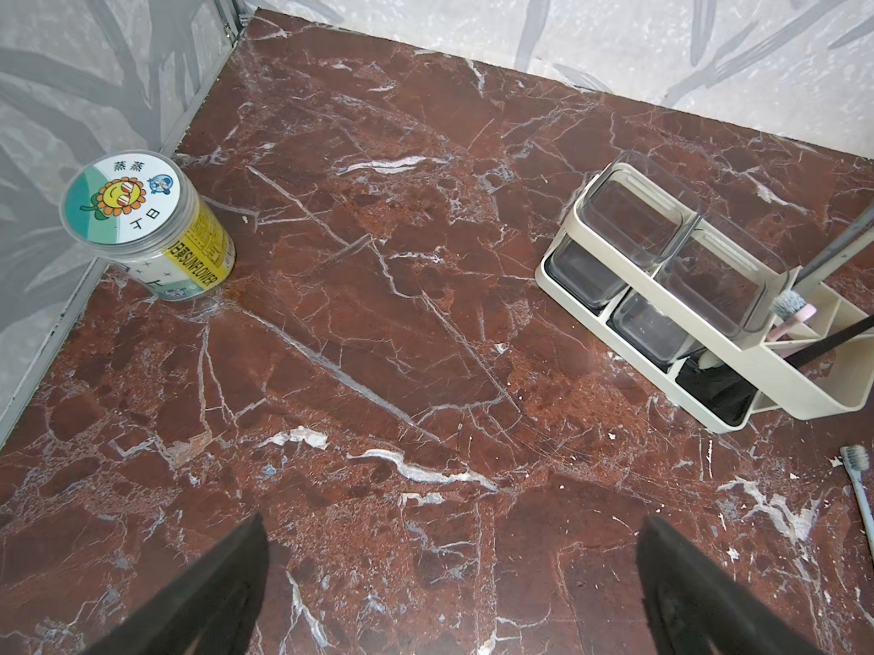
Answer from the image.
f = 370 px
Question: need to line the fingers up with the cream-white toothbrush holder at pixel (x=817, y=391), which way, left or right?
Answer: right

Question: How far off are the gripper fingertips from the black toothbrush at pixel (x=850, y=331)? Give it in mm. No need to be exact. Leave out the unit.
Answer: 320

Question: fingertips to the cream-white toothbrush holder at pixel (x=817, y=391), forward component along the gripper's axis only? Give it in mm. No need to be exact. Leave out the unit.
Answer: 137

